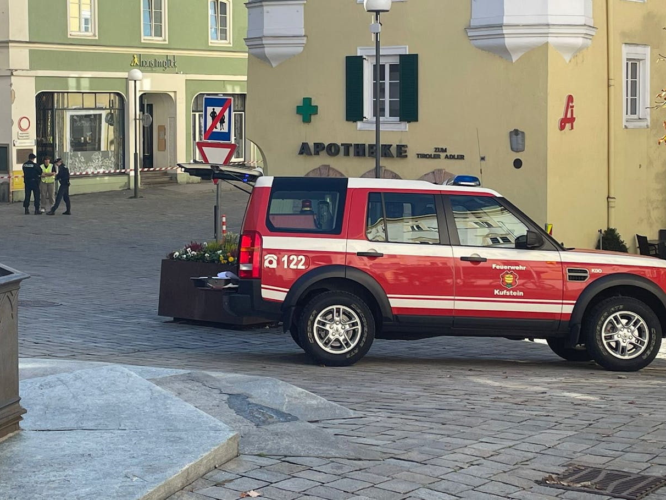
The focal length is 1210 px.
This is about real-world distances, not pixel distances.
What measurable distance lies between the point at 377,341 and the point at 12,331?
7.97m

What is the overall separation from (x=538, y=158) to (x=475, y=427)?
588 inches

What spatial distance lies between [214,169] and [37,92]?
24063mm

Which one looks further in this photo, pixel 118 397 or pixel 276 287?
pixel 276 287

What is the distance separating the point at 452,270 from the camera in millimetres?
11964

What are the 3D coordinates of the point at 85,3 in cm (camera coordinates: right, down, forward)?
(-828, -826, 4034)

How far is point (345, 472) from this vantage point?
22.6ft

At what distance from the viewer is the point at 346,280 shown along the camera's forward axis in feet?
39.7

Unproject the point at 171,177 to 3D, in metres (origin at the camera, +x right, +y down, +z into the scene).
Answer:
(-5.97, -2.66, 44.42)

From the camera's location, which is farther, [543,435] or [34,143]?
[34,143]

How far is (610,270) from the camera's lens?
474 inches

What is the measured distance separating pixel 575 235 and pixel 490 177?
204 centimetres

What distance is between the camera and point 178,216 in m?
33.7

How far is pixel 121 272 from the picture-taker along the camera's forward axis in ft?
70.6

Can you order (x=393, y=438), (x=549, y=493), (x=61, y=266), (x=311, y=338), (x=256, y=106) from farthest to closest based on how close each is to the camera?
(x=256, y=106)
(x=61, y=266)
(x=311, y=338)
(x=393, y=438)
(x=549, y=493)

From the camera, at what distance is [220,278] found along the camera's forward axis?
12.4 m

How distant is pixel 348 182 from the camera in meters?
12.1

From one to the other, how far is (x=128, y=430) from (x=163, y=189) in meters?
35.7

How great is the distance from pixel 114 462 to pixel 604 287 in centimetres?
678

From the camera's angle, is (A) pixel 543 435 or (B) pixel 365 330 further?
(B) pixel 365 330

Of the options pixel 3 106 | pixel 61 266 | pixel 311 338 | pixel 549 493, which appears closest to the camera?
pixel 549 493

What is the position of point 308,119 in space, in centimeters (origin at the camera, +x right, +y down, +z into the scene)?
(-52, -278, 2579)

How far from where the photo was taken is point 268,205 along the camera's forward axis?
476 inches
